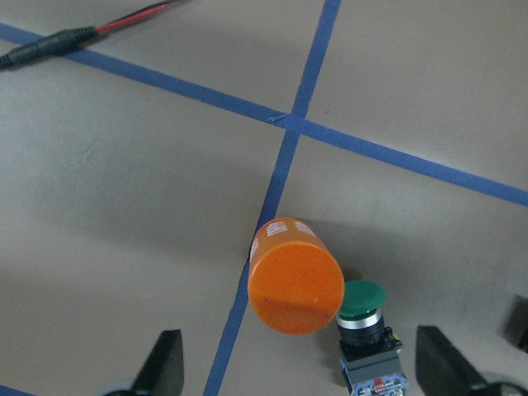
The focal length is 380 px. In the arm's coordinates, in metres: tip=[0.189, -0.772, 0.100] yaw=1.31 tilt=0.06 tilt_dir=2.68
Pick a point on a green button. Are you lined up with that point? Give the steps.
Green button: pixel (365, 296)
Going straight down, the gripper lands at: (292, 317)
Offset right in the image: about 0.048 m
Offset up in the image: about -0.007 m (measured parallel to the ground, though from here the point appears above the landing spot)
Image right, in the arm's axes = (cos(yaw), sin(yaw)) = (cos(1.31), sin(1.31)) = (0.258, 0.966)
Image up, in the arm's axes = (-sin(yaw), cos(yaw)) = (-0.966, 0.258)
Move = offset right * image right + offset up * image up = 0.048 * (0.258, 0.966) + (-0.007) * (-0.966, 0.258) = (0.019, 0.045) m
Target = tip + move = (0.189, -0.772) + (0.019, 0.045) = (0.208, -0.727) m
Length of the move = sqrt(0.019^2 + 0.045^2) = 0.049 m
Lined up (within 0.02 m)? 0.049 >= 0.02, so no
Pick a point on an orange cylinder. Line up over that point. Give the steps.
Orange cylinder: pixel (295, 282)
Going straight down, the gripper lands at: (292, 317)
Offset right in the image: about 0.002 m
Offset up in the image: about 0.017 m
Image right, in the arm's axes = (cos(yaw), sin(yaw)) = (cos(1.31), sin(1.31)) = (0.258, 0.966)
Image up, in the arm's axes = (-sin(yaw), cos(yaw)) = (-0.966, 0.258)
Move = offset right * image right + offset up * image up = 0.002 * (0.258, 0.966) + 0.017 * (-0.966, 0.258) = (-0.016, 0.006) m
Target = tip + move = (0.189, -0.772) + (-0.016, 0.006) = (0.173, -0.766) m
Length of the move = sqrt((-0.016)^2 + 0.006^2) = 0.017 m
Already lined up (within 0.02 m)? 0.017 < 0.02, so yes
